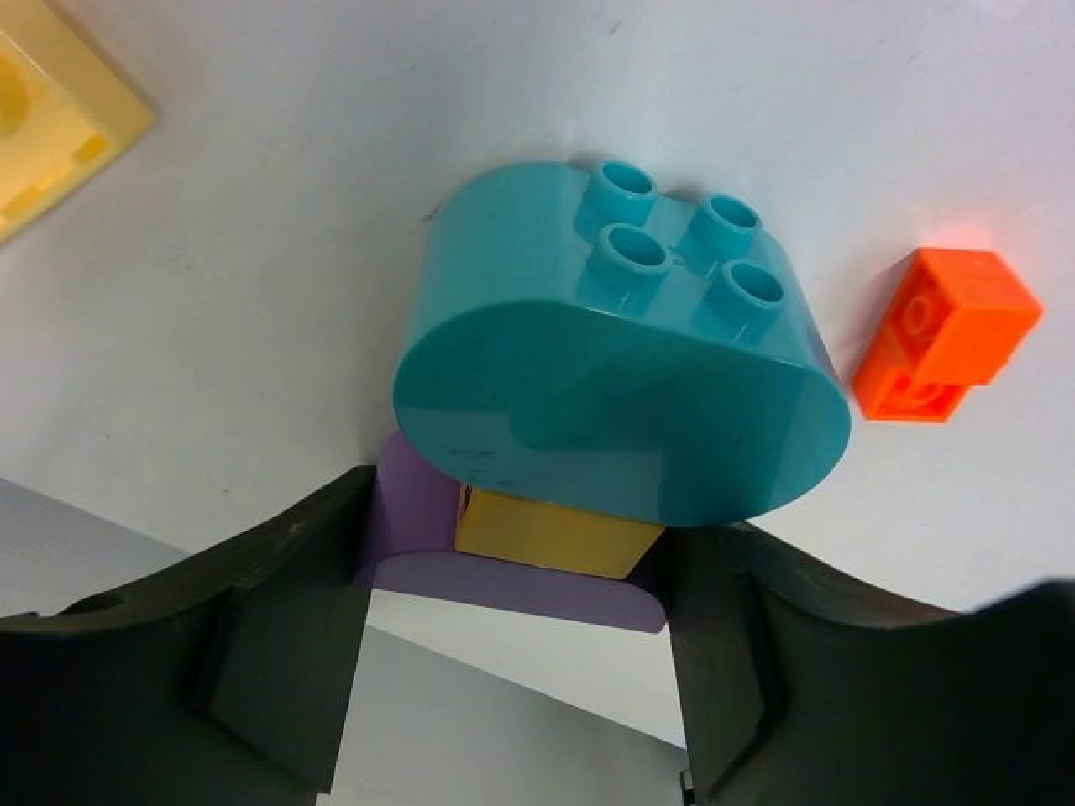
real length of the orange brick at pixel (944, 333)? It measures roughly 3.3 cm.
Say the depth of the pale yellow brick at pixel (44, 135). Roughly 8.8 cm.
